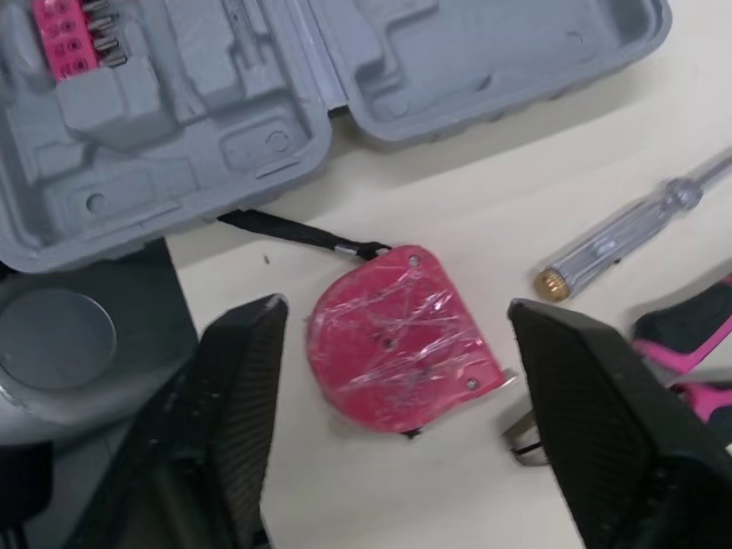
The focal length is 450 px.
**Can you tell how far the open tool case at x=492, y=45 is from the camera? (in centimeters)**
16.6cm

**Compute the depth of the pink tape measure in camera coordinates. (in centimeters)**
14.8cm

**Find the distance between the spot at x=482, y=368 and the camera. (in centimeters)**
14.8cm

